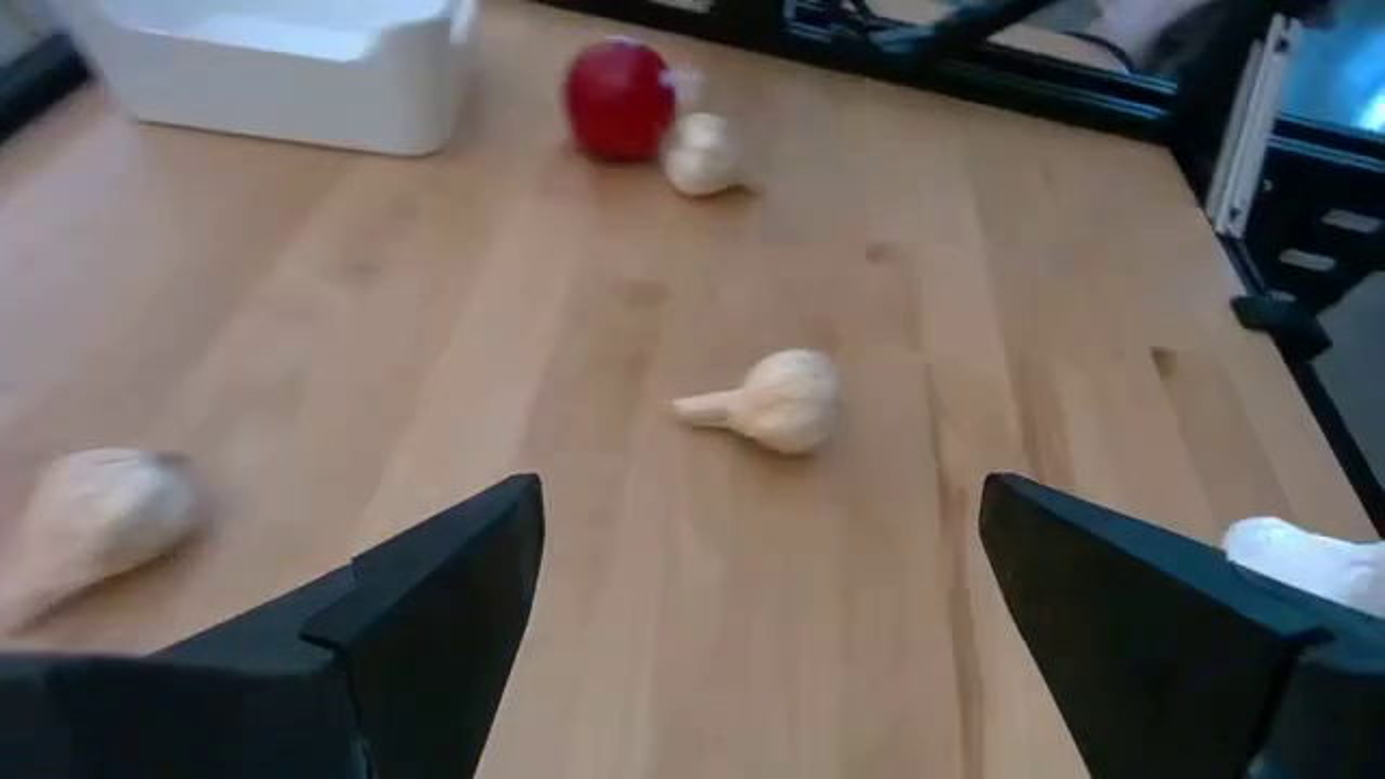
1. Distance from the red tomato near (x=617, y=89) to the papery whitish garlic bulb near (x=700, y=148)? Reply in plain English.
Going straight from the papery whitish garlic bulb near (x=700, y=148) to the red tomato near (x=617, y=89) covers 5.7 cm.
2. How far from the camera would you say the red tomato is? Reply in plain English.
Relative to the camera, the red tomato sits at a depth of 39.8 cm.
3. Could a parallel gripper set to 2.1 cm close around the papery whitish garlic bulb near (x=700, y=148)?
No
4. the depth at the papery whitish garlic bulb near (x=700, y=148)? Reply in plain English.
The papery whitish garlic bulb near (x=700, y=148) appears at a camera distance of 39.9 cm.
